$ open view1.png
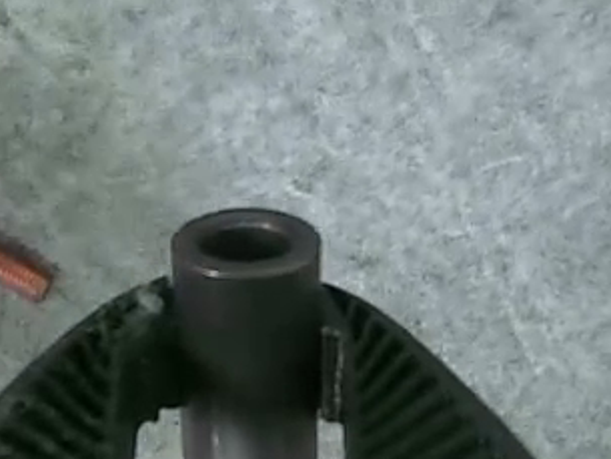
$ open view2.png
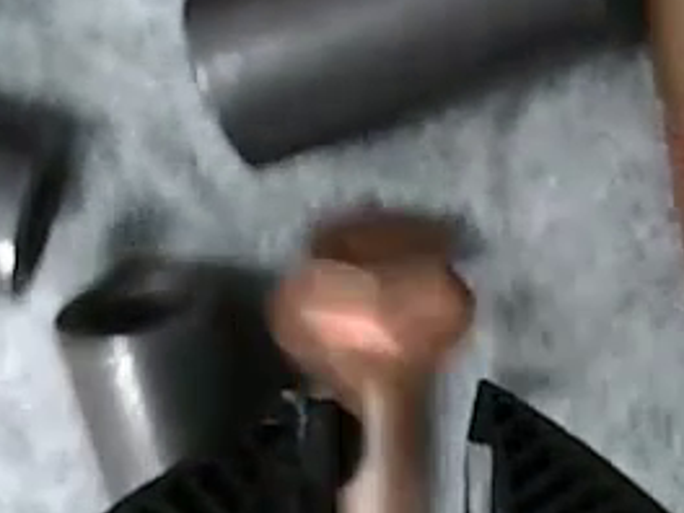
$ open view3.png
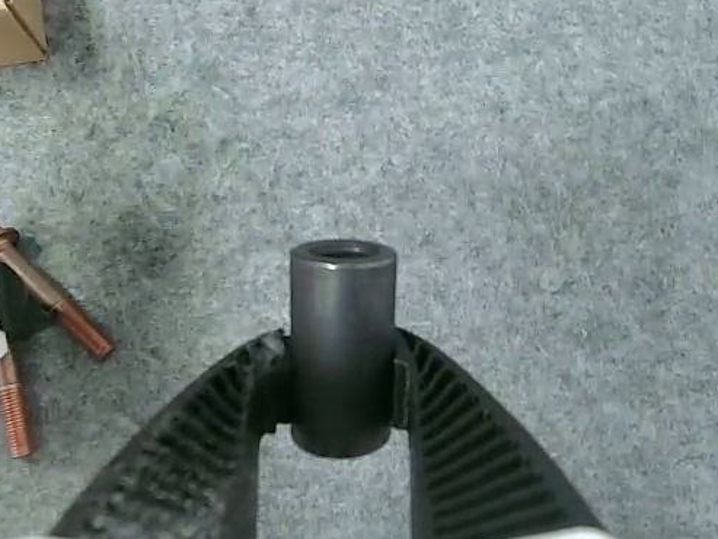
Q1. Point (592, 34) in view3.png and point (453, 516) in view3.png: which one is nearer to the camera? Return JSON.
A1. {"result": "point (453, 516) in view3.png"}

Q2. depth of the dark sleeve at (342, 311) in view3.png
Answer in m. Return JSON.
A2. {"result_m": 0.121}

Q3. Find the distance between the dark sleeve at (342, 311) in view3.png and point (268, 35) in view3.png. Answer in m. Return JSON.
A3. {"result_m": 0.238}

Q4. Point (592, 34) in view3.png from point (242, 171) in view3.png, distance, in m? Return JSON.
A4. {"result_m": 0.186}

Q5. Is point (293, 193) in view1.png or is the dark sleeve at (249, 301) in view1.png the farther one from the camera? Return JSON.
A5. {"result": "point (293, 193) in view1.png"}

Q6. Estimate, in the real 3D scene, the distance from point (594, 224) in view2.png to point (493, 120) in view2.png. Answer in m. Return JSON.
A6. {"result_m": 0.016}

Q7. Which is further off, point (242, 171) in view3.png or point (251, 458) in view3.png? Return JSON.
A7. {"result": "point (242, 171) in view3.png"}

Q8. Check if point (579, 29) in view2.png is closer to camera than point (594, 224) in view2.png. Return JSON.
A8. {"result": true}

